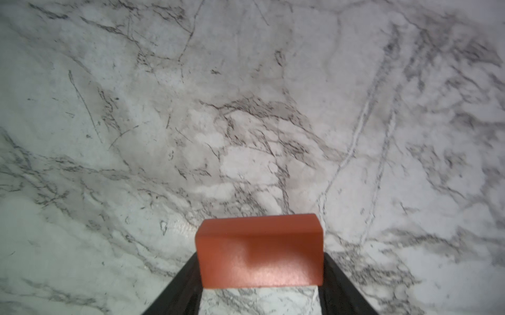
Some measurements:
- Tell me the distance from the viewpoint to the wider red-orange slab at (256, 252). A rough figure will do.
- roughly 8 centimeters
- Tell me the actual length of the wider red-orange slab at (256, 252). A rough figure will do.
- roughly 6 centimeters
